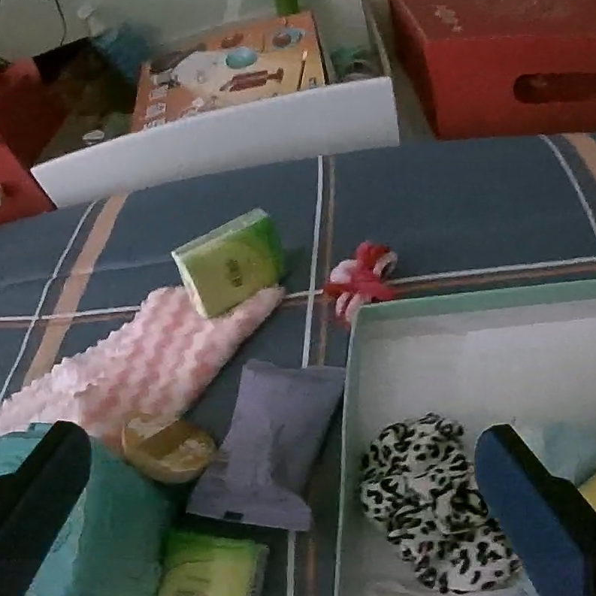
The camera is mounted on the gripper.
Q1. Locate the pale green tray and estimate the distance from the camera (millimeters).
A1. 533,301, 220 mm

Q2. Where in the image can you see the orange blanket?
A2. not found

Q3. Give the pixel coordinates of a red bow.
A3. 363,279

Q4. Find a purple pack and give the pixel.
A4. 277,436

